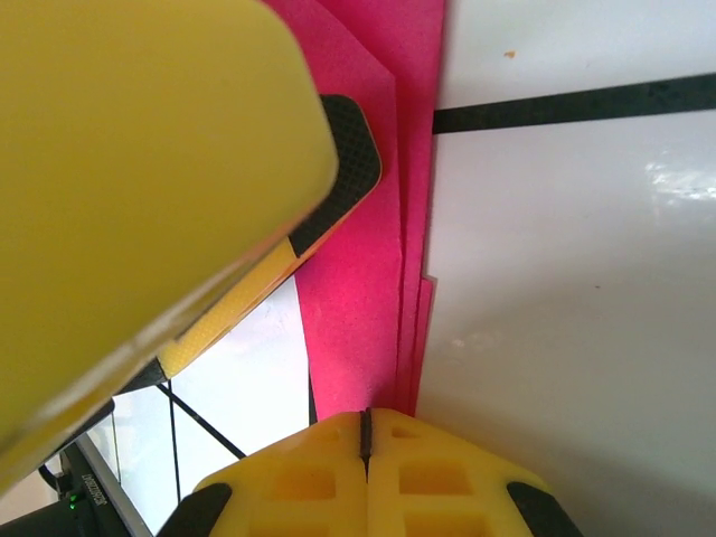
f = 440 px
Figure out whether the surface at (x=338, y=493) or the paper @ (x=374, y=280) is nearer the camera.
The surface at (x=338, y=493).

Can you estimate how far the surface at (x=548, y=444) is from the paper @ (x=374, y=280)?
Around 4.2 centimetres.

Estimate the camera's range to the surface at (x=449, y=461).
Around 7.0 centimetres.

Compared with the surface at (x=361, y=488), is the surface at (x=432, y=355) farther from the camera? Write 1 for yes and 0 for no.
1

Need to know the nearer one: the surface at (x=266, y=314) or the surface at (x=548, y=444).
The surface at (x=548, y=444).

